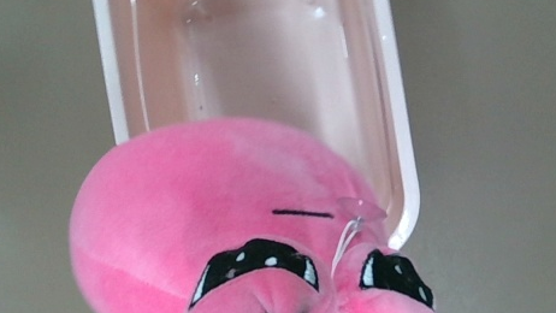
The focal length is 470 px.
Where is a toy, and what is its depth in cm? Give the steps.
Position in the image: (210, 224)
Opposite edges: (71, 251), (385, 245)
Span in pixels = √((385 - 71)² + (251 - 245)²) = 314 px
True span ≈ 14.5 cm
Distance from the camera = focal length · true span / span in pixels = 470 · 14.5 / 314 = 21.7 cm
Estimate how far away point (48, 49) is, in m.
0.53
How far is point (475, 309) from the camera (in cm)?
51.5
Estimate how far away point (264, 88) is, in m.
0.51
